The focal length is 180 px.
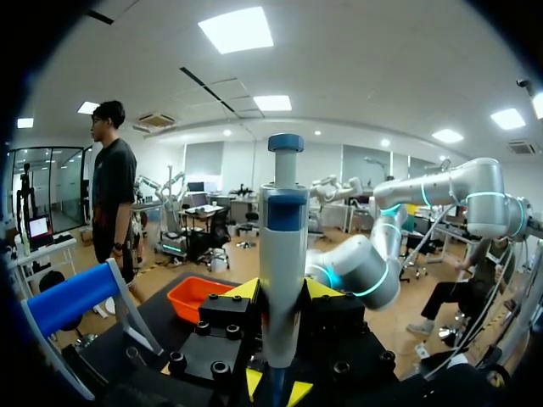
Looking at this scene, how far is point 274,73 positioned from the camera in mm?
1780

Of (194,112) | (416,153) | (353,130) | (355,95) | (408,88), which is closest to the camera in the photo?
(408,88)

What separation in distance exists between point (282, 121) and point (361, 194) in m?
2.60

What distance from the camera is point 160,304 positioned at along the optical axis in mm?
483

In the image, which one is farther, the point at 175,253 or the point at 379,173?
the point at 379,173

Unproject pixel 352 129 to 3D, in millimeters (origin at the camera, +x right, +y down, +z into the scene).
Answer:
(1552, -1780, 3346)

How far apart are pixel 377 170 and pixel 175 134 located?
5815 mm

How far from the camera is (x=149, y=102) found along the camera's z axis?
206.7 cm

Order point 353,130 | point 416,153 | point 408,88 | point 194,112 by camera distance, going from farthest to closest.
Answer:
point 416,153, point 353,130, point 194,112, point 408,88

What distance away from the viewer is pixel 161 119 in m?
2.90

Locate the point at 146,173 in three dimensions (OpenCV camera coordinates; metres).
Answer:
(-3.890, -1.137, 4.103)

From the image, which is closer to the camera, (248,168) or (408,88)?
(408,88)

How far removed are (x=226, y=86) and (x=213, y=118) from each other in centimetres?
152.1

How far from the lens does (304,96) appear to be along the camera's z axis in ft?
7.85

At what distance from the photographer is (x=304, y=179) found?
4.98 meters

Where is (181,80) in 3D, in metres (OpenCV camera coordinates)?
(-1.343, -1.816, 1.692)

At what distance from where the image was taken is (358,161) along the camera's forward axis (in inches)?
187.55

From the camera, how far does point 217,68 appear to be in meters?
1.58

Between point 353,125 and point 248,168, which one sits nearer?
point 353,125

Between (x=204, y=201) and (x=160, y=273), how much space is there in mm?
1333

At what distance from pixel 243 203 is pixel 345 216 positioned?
2.77 meters

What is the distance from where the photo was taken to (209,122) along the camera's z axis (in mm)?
3564

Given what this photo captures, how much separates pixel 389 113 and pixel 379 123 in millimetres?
573
